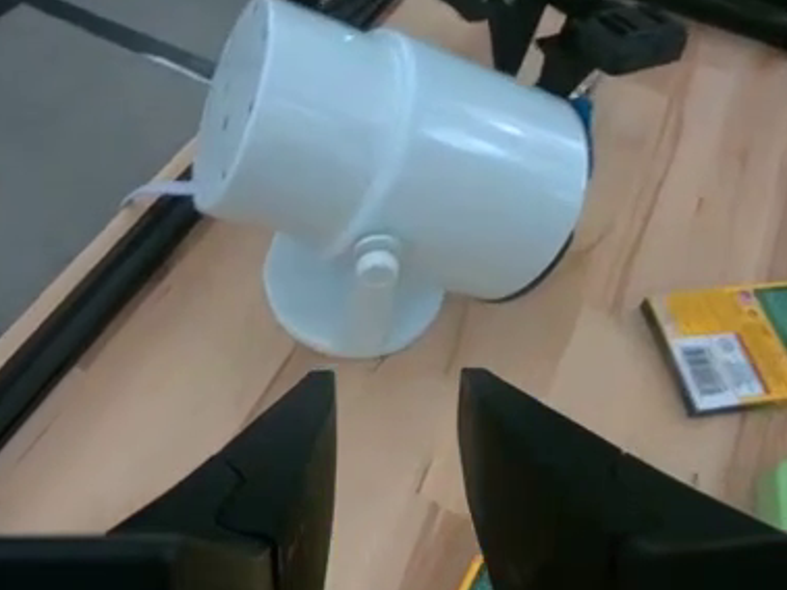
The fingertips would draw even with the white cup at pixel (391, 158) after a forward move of 162 mm.
